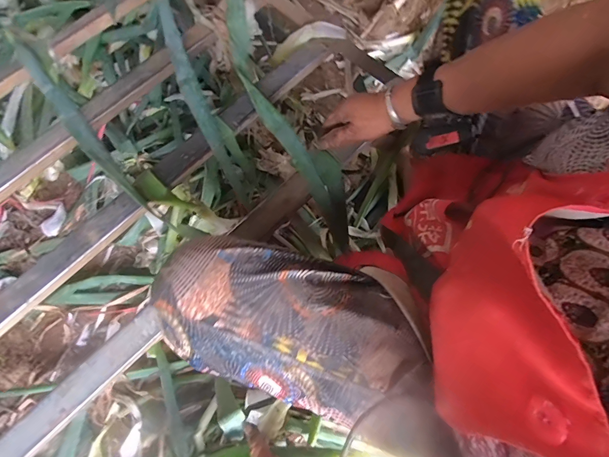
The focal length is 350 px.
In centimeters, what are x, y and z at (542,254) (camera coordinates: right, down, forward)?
(15.7, 1.7, 22.8)

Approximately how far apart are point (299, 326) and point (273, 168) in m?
0.56

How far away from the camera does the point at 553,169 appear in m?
0.27

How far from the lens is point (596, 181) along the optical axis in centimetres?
22.3

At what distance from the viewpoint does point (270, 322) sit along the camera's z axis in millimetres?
302

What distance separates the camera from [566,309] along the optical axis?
209 millimetres

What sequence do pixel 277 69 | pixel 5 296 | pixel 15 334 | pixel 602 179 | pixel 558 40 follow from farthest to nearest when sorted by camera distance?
pixel 15 334 → pixel 277 69 → pixel 5 296 → pixel 558 40 → pixel 602 179

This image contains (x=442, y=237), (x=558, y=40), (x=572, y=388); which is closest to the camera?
(x=572, y=388)

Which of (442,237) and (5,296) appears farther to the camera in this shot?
(5,296)

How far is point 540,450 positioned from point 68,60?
1095mm

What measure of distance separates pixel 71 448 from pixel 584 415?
869 mm

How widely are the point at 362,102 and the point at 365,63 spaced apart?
0.540 ft

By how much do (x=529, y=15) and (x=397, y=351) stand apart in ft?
1.41

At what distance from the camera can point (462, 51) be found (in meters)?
0.46

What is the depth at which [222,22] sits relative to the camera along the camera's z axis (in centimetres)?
59.4

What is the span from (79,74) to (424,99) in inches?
34.24

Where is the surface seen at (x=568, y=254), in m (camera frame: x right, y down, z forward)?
(0.164, 0.016, 0.216)

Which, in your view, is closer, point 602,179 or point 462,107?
point 602,179

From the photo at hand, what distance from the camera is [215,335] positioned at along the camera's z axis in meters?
0.29

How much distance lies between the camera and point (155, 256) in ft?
2.50

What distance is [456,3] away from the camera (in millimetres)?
462

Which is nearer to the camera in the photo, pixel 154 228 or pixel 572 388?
pixel 572 388

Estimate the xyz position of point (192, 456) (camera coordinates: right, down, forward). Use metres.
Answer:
(-0.200, 0.404, 0.615)
